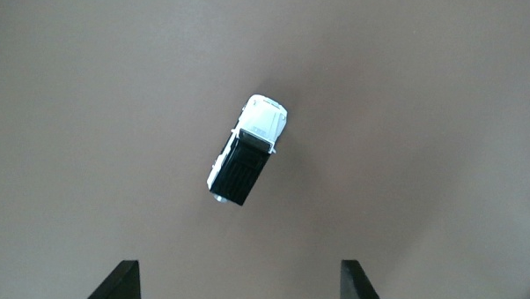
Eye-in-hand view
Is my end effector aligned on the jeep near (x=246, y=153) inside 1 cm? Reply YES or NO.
NO.
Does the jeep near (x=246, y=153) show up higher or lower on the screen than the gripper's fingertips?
Higher.
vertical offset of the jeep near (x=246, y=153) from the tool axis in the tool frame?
0.024 m up.
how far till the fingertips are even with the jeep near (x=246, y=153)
0.222 m.
